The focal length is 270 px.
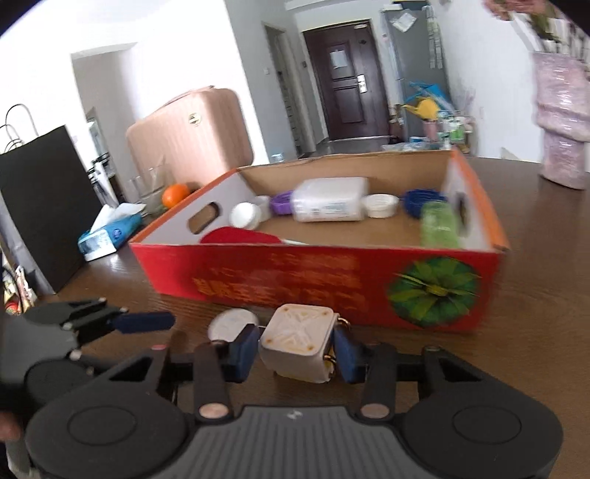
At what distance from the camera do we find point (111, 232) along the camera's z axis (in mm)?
442

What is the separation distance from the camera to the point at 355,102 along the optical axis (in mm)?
3878

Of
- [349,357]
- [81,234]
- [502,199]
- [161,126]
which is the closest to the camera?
[349,357]

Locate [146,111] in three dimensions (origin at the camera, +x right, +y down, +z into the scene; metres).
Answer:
(-1.923, -1.992, 2.725)

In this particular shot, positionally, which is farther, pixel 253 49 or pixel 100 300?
pixel 253 49

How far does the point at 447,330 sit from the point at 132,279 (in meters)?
0.38

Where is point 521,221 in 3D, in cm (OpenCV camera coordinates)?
(26.6, -5.2, 24.0)

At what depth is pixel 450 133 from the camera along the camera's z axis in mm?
1445

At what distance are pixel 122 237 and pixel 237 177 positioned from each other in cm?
28.4

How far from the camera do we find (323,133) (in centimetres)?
432.3

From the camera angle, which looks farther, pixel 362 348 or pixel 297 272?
pixel 297 272

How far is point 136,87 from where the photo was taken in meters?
2.53

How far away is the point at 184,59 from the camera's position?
2.19 metres

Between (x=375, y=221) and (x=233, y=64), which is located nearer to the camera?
(x=375, y=221)

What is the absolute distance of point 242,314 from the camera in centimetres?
21.5

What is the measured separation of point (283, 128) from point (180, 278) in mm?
3327

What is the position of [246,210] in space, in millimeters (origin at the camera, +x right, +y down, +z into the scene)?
(-65, -72, 347)

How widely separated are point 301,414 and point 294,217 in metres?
0.32

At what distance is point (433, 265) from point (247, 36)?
3255 millimetres

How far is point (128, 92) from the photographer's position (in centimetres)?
259.2

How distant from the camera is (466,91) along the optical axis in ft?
4.74

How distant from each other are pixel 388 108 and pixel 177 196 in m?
4.37

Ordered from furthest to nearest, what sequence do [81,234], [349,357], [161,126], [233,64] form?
[233,64] > [161,126] > [81,234] > [349,357]
